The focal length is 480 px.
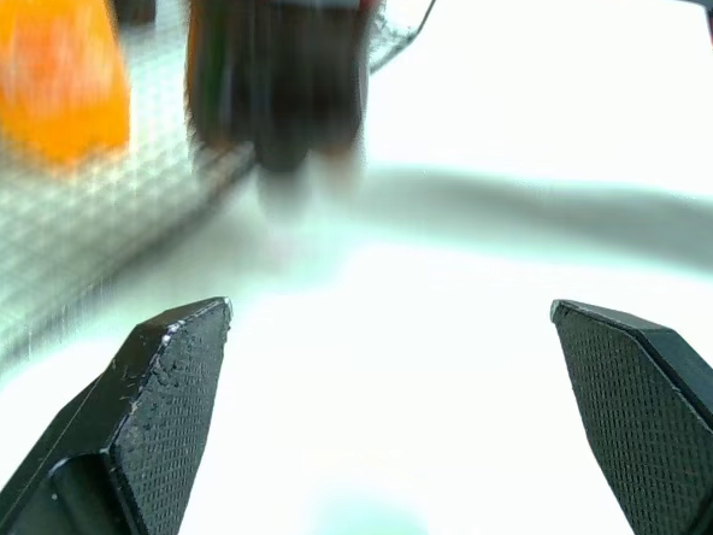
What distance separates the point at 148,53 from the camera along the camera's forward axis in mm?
341

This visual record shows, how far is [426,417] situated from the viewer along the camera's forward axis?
0.513ft

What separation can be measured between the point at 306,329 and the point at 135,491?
0.119 metres

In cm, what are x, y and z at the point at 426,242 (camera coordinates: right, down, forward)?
(3.2, -1.1, 22.0)

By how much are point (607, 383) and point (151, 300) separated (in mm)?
157

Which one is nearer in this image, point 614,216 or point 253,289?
point 253,289

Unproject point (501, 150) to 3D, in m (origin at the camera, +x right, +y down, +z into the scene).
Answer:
(0.086, -0.070, 0.285)

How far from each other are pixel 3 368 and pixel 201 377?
4.50 inches

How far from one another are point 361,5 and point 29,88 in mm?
152

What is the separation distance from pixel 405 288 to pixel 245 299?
0.065 meters

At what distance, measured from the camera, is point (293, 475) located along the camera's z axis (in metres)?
0.138

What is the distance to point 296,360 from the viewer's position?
0.551ft

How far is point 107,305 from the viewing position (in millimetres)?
176

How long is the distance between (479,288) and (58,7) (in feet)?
0.671

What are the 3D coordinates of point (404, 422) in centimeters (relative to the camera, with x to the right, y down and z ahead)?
(1.5, 5.1, 15.4)

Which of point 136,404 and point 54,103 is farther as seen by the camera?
point 54,103

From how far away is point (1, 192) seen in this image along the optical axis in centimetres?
22.1

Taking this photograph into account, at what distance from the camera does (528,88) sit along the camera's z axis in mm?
351

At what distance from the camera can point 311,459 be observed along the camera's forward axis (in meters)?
0.142

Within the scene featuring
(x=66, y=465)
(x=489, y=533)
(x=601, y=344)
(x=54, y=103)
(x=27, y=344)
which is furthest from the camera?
(x=54, y=103)

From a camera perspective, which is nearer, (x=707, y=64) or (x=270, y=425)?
(x=270, y=425)

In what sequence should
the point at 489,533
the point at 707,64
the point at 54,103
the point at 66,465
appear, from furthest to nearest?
the point at 707,64 > the point at 54,103 > the point at 489,533 > the point at 66,465

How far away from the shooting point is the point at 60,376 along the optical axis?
15.3cm
